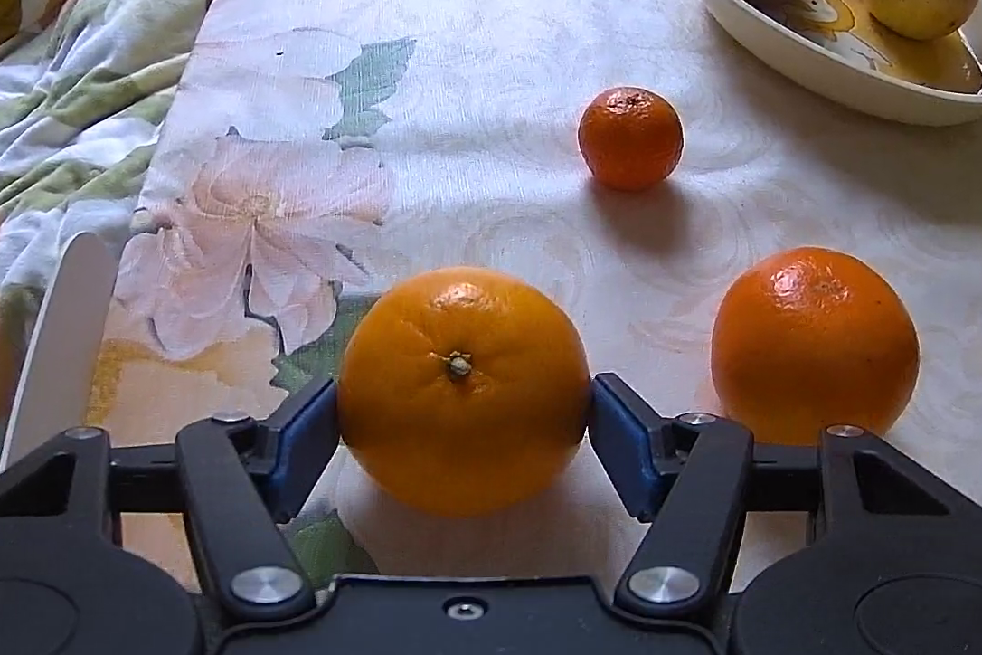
Question: How far should the jaws open to grab the orange?
Answer: Probably around 51 mm.

